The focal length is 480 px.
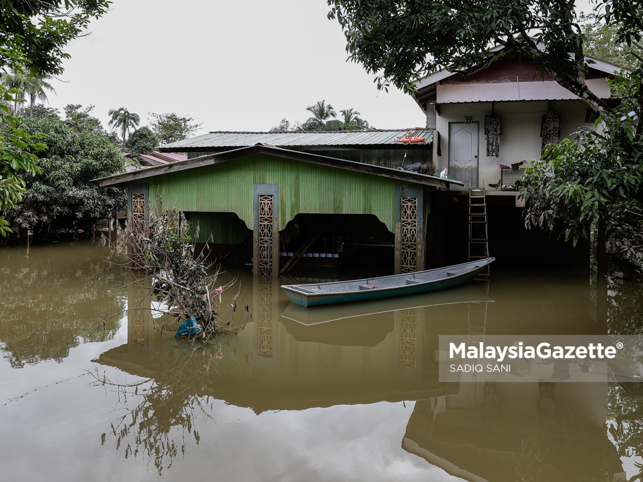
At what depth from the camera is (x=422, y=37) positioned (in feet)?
32.8

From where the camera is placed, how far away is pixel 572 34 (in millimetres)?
8537

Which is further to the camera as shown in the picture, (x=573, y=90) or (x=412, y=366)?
(x=573, y=90)

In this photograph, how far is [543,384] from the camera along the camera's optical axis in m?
6.08

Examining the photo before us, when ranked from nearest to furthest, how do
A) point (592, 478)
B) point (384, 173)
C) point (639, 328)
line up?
point (592, 478)
point (639, 328)
point (384, 173)

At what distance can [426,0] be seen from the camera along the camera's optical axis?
9.52 meters

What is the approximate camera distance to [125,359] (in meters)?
6.98

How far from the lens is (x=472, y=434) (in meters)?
4.87

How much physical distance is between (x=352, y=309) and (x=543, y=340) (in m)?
3.67

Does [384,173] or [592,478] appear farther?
[384,173]

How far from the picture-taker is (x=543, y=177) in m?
7.71

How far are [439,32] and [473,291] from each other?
5981 mm

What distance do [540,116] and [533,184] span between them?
7.59 m

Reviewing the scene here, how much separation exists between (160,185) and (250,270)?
12.1 ft

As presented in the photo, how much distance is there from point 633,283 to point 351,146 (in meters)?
8.93

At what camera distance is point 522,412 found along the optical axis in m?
5.30

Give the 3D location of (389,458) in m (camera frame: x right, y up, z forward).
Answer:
(0.63, -2.01, 4.41)

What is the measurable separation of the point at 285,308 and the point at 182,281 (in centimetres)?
289

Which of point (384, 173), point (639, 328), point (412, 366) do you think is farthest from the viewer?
point (384, 173)

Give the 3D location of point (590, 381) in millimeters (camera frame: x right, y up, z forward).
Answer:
(3522, -1844, 6175)

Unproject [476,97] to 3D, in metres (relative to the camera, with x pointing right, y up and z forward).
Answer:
(4.44, 4.10, 13.60)

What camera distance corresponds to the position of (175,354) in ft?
23.5

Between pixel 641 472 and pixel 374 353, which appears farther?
pixel 374 353
